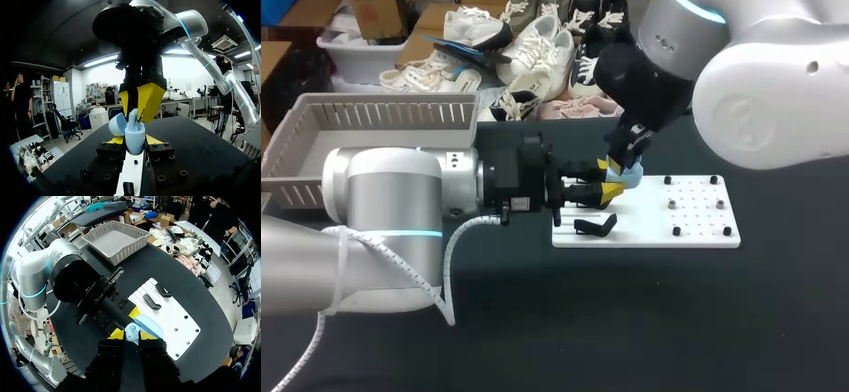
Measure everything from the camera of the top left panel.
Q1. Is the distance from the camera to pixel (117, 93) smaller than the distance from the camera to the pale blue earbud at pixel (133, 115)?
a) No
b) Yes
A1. a

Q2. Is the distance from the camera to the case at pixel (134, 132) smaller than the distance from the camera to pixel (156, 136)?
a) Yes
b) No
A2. a

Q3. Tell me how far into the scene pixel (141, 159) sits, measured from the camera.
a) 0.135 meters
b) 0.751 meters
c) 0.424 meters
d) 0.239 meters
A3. d

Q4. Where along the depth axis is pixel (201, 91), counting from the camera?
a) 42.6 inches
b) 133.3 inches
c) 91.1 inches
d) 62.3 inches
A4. c

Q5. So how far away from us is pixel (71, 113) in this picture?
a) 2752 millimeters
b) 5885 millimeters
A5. a

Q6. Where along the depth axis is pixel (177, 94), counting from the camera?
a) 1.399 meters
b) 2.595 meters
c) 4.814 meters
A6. b

